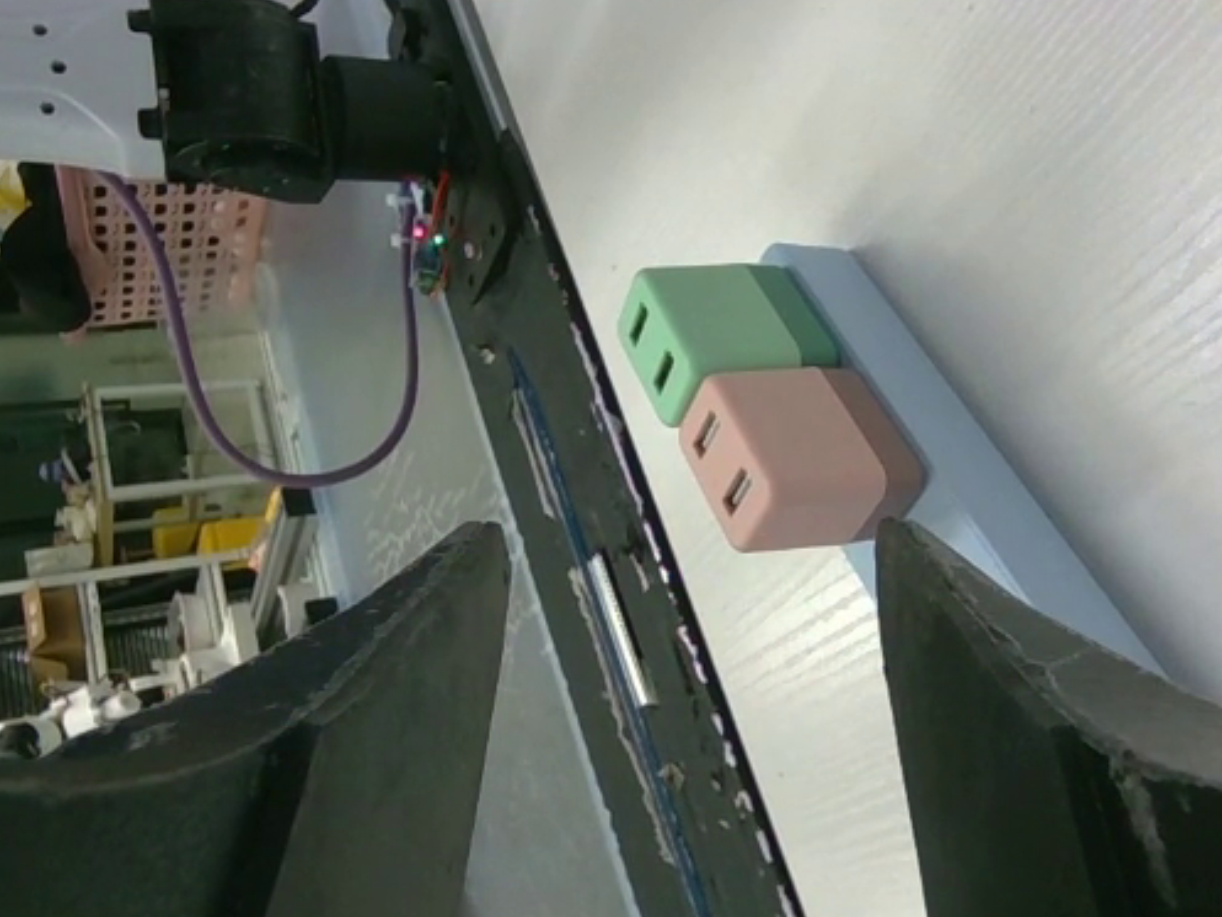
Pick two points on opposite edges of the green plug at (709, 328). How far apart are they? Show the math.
Actual size: about 5.1 cm
Opposite edges: (629, 358), (805, 294)
Size in the image = sqrt((805 - 629)^2 + (358 - 294)^2) = 187 px
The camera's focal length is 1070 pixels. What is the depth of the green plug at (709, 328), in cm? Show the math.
Distance from the camera = focal length * actual size / size in the image = 1070 * 5.1 / 187 = 29.2 cm
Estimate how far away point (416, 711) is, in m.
0.101
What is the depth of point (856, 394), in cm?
26.7
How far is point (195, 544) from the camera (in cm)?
439.0
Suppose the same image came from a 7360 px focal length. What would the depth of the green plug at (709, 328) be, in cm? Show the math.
Distance from the camera = focal length * actual size / size in the image = 7360 * 5.1 / 187 = 200.7 cm
